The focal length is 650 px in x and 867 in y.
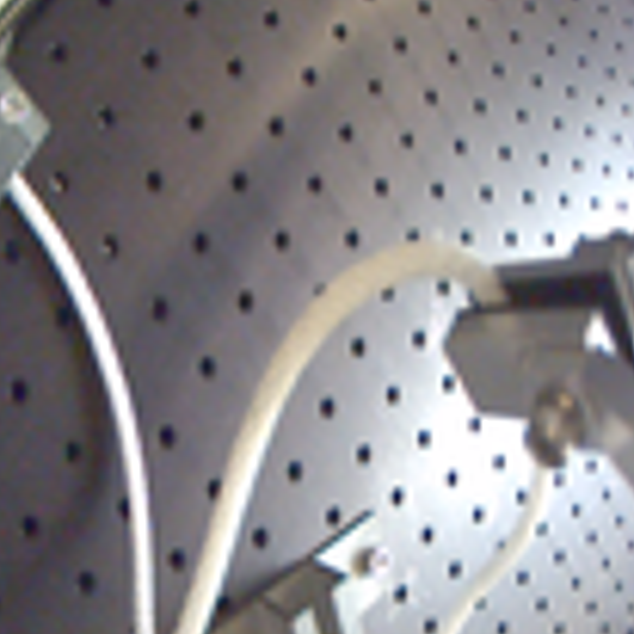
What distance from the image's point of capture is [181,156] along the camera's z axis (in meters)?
0.232

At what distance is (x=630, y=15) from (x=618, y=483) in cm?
25.2

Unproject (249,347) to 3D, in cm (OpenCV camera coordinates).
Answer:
(-2.6, 0.9, 24.5)

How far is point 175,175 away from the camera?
231mm

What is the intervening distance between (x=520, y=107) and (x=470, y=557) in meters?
0.183

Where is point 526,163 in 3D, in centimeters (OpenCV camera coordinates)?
(11.4, -6.4, 33.8)

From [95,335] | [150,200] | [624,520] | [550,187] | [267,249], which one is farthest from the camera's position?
[624,520]

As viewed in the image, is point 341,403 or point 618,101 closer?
point 341,403

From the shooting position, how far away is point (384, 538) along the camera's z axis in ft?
0.917

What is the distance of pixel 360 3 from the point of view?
27.9 centimetres

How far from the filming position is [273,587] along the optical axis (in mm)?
246

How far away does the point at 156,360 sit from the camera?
226 mm

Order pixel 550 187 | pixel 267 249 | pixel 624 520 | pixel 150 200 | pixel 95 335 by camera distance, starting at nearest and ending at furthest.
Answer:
pixel 95 335, pixel 150 200, pixel 267 249, pixel 550 187, pixel 624 520

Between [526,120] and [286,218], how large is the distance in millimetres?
163

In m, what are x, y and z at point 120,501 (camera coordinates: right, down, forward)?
(-0.070, 0.049, 0.218)

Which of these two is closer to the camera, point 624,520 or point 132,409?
point 132,409

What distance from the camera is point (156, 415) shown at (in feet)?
0.737

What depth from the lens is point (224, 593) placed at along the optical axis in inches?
9.35

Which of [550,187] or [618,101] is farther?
[618,101]

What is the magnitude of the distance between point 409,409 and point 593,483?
0.159m

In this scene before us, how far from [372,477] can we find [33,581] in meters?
0.144

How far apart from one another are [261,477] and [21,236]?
0.368ft

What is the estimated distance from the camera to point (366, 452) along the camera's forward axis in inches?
11.00
